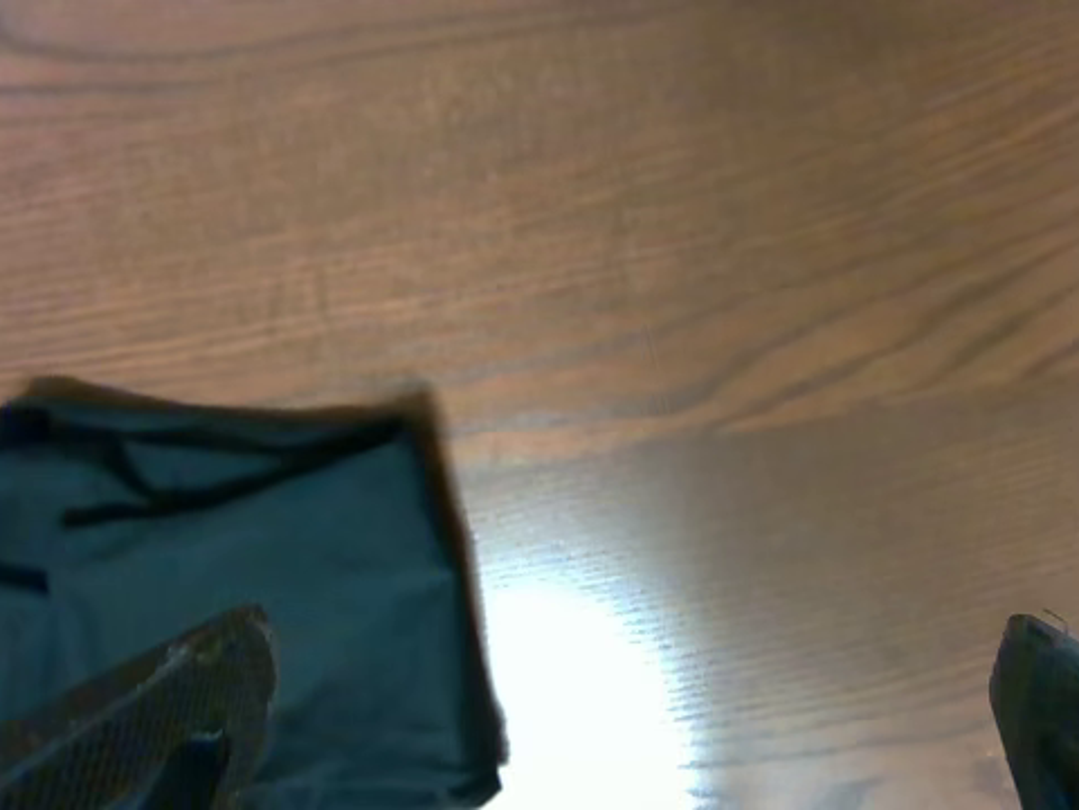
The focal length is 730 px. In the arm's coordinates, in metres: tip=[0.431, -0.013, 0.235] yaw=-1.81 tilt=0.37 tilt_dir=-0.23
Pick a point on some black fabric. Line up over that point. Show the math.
Black fabric: pixel (124, 518)
Where the gripper would land: (639, 448)
Gap right in the picture: about -0.240 m
Gap up in the picture: about -0.034 m
Picture right, in the arm's axes = (cos(yaw), sin(yaw)) = (cos(-1.81), sin(-1.81)) = (-0.237, -0.972)
Picture up, in the arm's axes = (-sin(yaw), cos(yaw)) = (0.972, -0.237)
Move = gap right * picture right + gap up * picture up = -0.240 * (-0.237, -0.972) + (-0.034) * (0.972, -0.237) = (0.024, 0.241) m
Target = tip + move = (0.431, -0.013) + (0.024, 0.241) = (0.455, 0.228) m
Length of the move = sqrt(0.024^2 + 0.241^2) = 0.242 m
Already lined up (within 0.02 m)? 0.242 >= 0.02, so no
